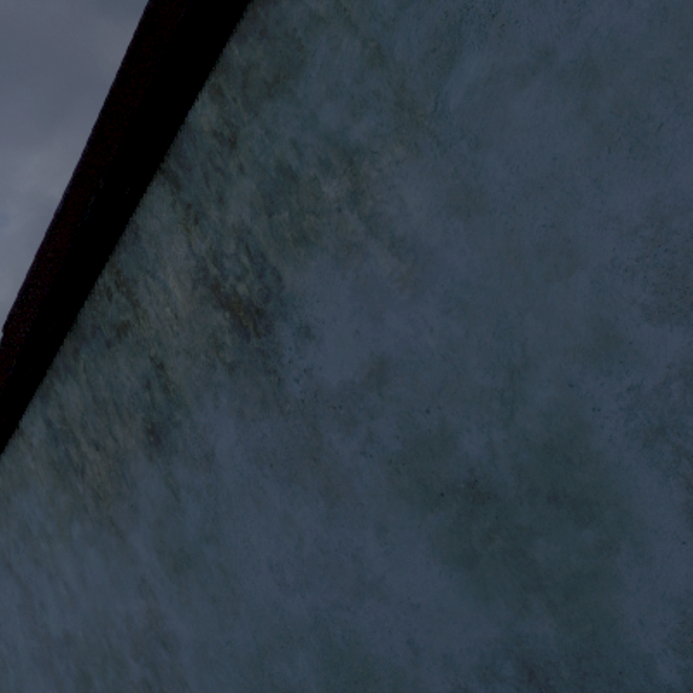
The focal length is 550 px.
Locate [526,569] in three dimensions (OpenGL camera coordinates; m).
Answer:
(0.42, -0.52, -1.22)

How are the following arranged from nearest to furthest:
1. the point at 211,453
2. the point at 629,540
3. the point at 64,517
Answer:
1. the point at 629,540
2. the point at 211,453
3. the point at 64,517

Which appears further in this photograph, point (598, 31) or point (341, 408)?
point (341, 408)

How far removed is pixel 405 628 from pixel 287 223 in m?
1.18

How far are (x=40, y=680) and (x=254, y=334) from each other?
2793 mm

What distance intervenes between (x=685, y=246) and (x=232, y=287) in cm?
124

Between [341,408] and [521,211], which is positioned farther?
[341,408]

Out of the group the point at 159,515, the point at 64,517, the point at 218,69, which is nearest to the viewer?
the point at 218,69

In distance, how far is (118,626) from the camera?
241 centimetres

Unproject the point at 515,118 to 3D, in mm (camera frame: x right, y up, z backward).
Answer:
(353, 462, -1222)

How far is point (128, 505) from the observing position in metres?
2.28

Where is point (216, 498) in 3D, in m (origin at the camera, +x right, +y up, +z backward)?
(-0.46, -0.55, -1.91)

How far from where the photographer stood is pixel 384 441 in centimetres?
145

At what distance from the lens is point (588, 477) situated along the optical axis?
1130 mm

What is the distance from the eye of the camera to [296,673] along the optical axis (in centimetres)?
171

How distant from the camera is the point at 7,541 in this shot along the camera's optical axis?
3.12 m

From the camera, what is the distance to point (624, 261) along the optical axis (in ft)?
3.58

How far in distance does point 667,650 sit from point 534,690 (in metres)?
0.34

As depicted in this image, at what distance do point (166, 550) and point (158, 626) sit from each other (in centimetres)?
38

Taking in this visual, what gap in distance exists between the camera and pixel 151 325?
6.84 feet

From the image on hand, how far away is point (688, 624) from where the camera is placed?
1.01 meters

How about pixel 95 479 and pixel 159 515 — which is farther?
pixel 95 479

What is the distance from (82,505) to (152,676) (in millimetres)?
840
